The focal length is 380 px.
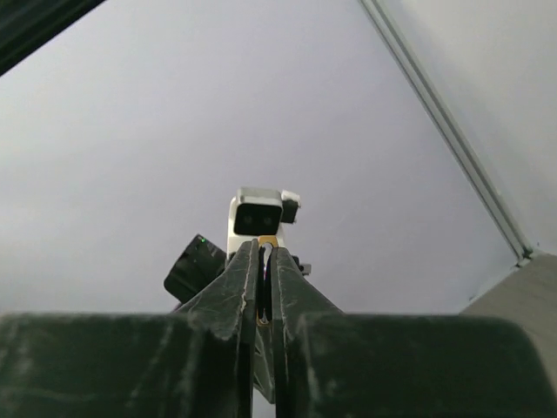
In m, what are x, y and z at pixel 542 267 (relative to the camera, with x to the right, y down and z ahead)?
(0.535, 0.119, 0.764)

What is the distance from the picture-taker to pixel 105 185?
761 millimetres

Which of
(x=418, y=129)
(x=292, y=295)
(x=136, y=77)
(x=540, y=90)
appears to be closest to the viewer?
(x=292, y=295)

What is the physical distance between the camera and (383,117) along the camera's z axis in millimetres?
809

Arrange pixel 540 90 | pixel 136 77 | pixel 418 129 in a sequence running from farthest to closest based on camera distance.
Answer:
pixel 418 129 > pixel 136 77 > pixel 540 90

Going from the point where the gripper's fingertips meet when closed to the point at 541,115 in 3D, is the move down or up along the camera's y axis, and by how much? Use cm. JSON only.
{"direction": "up", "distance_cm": 16.5}

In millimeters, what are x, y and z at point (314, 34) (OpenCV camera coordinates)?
(74, -360, 775)

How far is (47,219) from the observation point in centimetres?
75.5

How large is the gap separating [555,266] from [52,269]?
3.335 feet

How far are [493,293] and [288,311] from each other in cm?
84.8

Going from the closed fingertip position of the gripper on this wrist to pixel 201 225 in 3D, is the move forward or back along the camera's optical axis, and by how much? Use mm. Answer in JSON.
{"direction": "forward", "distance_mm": 641}

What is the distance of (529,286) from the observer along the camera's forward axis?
0.742 m

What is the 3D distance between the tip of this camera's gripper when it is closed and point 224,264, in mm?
264

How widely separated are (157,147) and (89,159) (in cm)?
14.0

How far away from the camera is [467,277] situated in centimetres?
87.2

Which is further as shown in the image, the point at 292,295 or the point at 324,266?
the point at 324,266

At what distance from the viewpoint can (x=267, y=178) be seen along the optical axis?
0.796 m

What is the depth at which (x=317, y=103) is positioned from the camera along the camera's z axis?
79.1 cm

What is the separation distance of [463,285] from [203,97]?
0.715 metres

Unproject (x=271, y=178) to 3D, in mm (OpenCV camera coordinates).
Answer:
(-16, -65, 796)

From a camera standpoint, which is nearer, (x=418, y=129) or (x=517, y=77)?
(x=517, y=77)

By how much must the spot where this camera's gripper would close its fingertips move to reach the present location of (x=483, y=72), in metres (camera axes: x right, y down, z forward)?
(0.359, -0.252, 0.501)

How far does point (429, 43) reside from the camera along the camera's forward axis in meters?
0.725

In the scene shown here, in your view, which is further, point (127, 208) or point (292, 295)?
point (127, 208)

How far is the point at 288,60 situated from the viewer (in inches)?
30.51

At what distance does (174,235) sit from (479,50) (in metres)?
0.658

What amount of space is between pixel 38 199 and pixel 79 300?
224 mm
